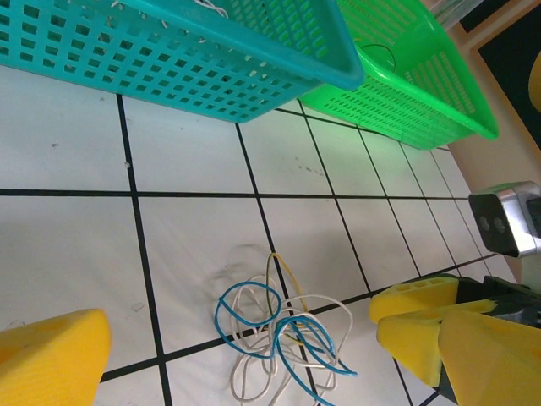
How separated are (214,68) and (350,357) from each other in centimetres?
23.3

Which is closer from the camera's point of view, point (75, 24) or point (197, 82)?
point (75, 24)

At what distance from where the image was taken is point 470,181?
0.655 metres

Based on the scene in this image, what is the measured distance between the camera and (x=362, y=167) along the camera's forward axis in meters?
0.399

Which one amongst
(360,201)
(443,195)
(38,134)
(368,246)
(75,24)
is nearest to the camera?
(75,24)

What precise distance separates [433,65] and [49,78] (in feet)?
1.888

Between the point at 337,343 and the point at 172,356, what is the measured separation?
0.133 meters

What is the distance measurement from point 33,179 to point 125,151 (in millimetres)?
57

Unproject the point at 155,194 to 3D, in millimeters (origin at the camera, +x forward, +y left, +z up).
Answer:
(221, 75, 7)

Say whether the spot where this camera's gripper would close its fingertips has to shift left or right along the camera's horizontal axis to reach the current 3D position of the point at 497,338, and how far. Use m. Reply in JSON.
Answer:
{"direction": "right", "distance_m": 0.050}

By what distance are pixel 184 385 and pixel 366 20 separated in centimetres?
56.2

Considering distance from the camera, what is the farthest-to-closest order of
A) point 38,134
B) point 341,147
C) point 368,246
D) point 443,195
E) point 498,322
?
point 443,195, point 341,147, point 368,246, point 38,134, point 498,322

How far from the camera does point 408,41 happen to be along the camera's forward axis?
0.579 metres

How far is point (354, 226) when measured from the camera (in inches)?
13.36

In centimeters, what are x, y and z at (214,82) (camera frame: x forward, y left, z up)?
(22.3, 3.6, 8.2)

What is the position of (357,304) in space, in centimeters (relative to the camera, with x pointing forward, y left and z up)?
(29.3, -7.8, -8.7)

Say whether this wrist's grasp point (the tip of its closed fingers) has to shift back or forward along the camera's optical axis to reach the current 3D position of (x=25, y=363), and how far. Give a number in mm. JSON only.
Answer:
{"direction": "back", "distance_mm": 30}

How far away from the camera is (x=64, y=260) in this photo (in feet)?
0.567

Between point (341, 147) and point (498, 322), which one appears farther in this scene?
point (341, 147)

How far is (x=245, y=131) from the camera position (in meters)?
0.301

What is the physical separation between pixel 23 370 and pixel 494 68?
31.34 inches

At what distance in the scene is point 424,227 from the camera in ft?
1.410

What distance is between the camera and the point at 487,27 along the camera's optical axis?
0.639m

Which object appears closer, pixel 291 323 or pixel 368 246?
pixel 291 323

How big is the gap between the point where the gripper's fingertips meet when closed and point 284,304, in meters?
0.156

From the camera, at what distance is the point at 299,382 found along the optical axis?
20.4cm

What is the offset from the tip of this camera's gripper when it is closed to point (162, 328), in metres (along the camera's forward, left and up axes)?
(0.094, 0.061, -0.036)
